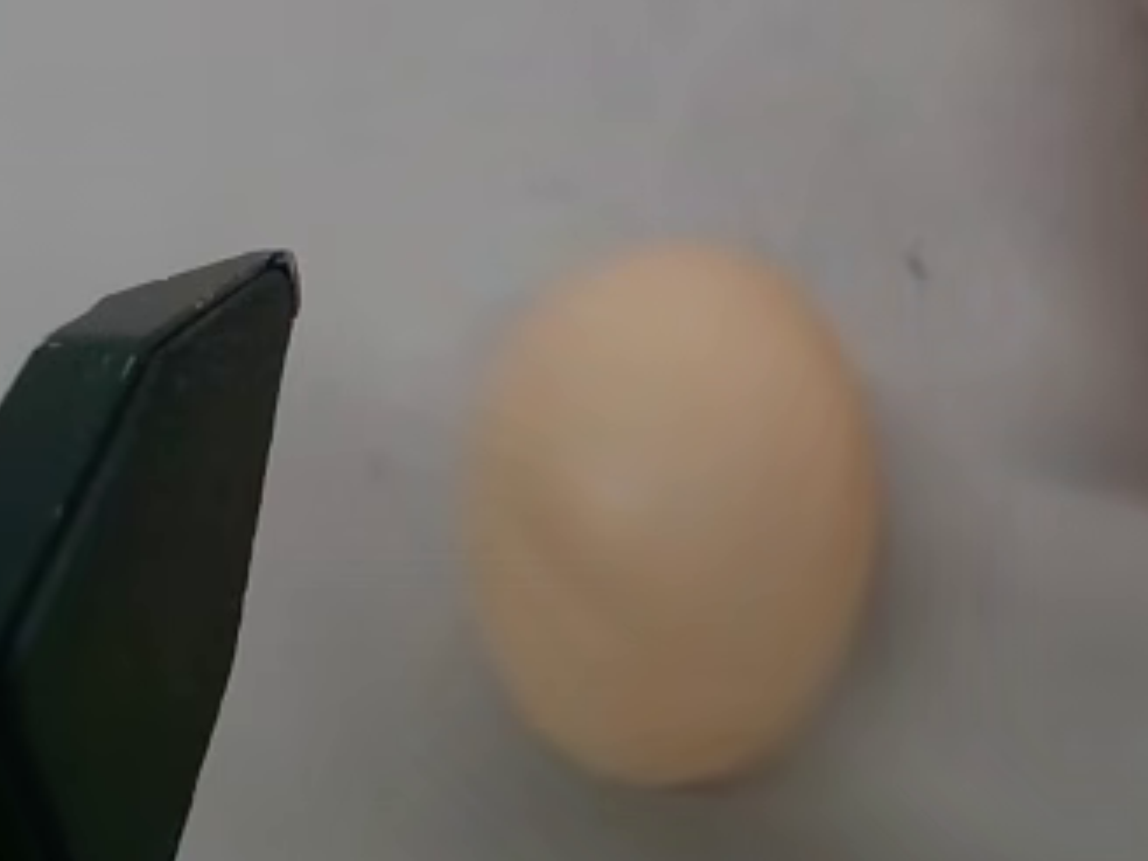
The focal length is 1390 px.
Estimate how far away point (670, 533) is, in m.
0.111
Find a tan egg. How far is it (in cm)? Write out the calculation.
Position in the image: (673, 502)
Opposite edges: (467, 516), (876, 516)
Apparent size = 876 - 467 = 409 px
Actual size ~ 3.5 cm
Distance = focal length * actual size / apparent size = 1390 * 3.5 / 409 = 11.9 cm
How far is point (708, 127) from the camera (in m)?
0.164
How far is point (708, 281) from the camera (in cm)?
12.5
